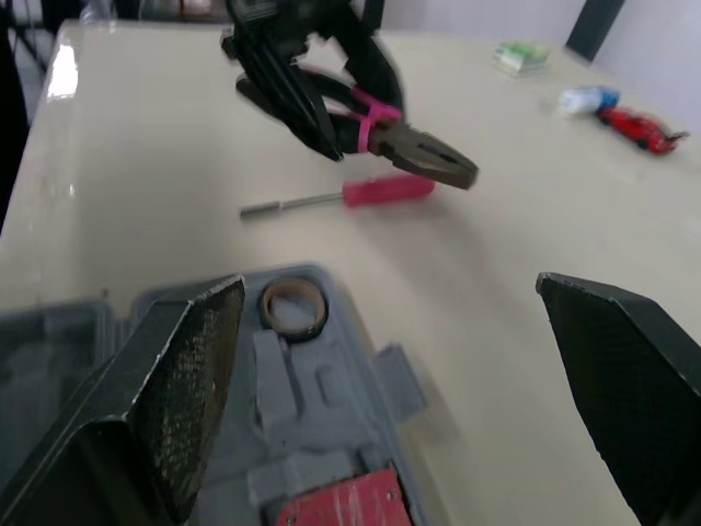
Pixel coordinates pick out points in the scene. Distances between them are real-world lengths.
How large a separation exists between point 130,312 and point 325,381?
0.122 m

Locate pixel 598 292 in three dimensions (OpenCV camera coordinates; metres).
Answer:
(0.048, 0.006, 0.081)

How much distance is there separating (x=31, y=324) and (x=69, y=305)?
0.067 feet

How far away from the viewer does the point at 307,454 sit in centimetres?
20.4

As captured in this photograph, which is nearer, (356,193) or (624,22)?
(356,193)

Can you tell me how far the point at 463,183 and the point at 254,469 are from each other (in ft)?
0.554

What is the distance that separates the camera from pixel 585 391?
0.082 meters

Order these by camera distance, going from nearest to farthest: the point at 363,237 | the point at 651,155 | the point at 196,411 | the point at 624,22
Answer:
the point at 196,411, the point at 363,237, the point at 651,155, the point at 624,22

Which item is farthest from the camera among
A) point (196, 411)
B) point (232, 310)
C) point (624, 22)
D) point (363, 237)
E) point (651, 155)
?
point (624, 22)

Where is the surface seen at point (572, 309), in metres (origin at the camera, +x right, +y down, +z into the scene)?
(0.046, 0.010, 0.088)

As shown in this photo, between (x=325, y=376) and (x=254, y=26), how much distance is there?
18.1cm

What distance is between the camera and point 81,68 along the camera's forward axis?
0.473 m

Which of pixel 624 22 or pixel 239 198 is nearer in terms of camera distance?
pixel 239 198

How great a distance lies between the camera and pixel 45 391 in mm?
211

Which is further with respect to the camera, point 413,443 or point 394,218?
point 394,218

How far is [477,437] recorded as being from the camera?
0.737ft

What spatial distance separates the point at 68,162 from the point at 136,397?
379 millimetres

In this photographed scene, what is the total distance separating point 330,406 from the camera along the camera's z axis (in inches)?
8.76

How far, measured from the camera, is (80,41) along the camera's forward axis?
1.708ft

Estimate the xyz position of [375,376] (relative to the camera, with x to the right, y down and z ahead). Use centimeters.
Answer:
(1.4, 6.2, 23.1)

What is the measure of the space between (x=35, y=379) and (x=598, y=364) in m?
0.249

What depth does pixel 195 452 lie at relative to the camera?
71 mm

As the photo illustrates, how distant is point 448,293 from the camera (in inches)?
11.70
